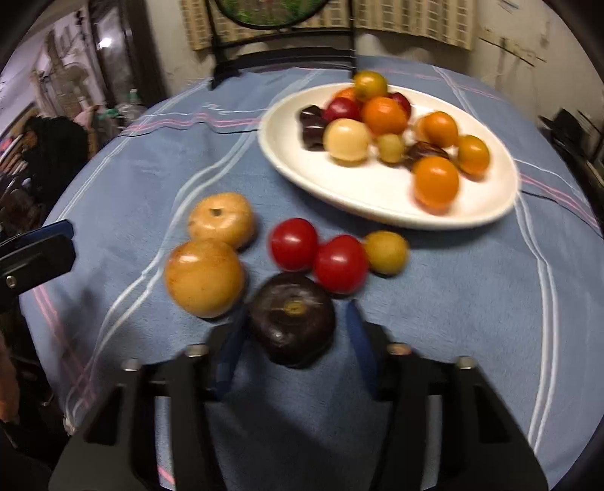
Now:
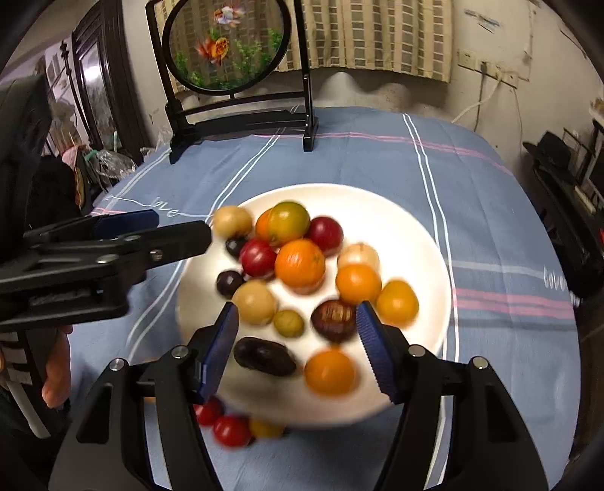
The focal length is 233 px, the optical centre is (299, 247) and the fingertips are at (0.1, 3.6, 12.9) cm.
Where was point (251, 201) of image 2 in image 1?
[319, 88]
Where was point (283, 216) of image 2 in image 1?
[367, 80]
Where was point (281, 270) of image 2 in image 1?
[370, 117]
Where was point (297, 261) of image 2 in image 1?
[387, 107]
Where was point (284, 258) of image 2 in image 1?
[373, 106]
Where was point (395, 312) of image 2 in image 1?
[475, 153]
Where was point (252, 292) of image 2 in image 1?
[347, 125]
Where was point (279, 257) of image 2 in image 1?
[368, 107]
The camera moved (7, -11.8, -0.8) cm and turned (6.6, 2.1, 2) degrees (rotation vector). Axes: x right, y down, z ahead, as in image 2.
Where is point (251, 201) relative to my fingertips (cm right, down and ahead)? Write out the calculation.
In image 1: (319, 88)
Lens distortion: too large to triangulate
Depth by eye ≈ 27.4 cm
Right of the camera ≈ -5.8 cm
Down from the camera ≈ -5.5 cm
Offset = (right, down, depth) − fingertips = (-5.8, -5.5, 27.4) − (0.1, 3.6, 12.9) = (-5.9, -9.1, 14.5) cm
Between the fingers? no
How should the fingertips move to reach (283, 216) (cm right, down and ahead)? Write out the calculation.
In image 1: (367, 80)
Lens distortion: too large to triangulate
Depth by eye ≈ 20.4 cm
Right of the camera = (x − centre x) × depth / focal length = (283 − 299) × 20.4 / 233 = -1.4 cm
Down from the camera = (y − centre y) × depth / focal length = (216 − 247) × 20.4 / 233 = -2.7 cm
Offset = (right, down, depth) − fingertips = (-1.4, -2.7, 20.4) − (0.1, 3.6, 12.9) = (-1.5, -6.3, 7.5) cm
Between the fingers? no
